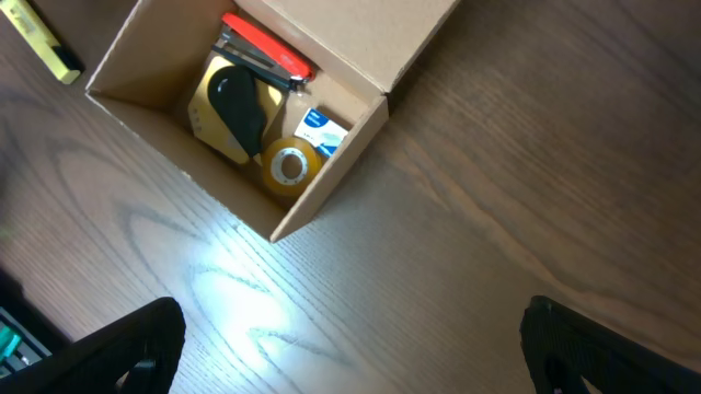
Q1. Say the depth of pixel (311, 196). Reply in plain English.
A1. The picture puts pixel (311, 196) at a depth of 26.1 cm.

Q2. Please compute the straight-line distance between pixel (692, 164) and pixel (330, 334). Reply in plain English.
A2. The direct distance between pixel (692, 164) and pixel (330, 334) works out to 36.1 cm.

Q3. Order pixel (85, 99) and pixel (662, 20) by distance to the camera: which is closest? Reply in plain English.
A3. Of pixel (85, 99) and pixel (662, 20), the shallower in depth is pixel (662, 20).

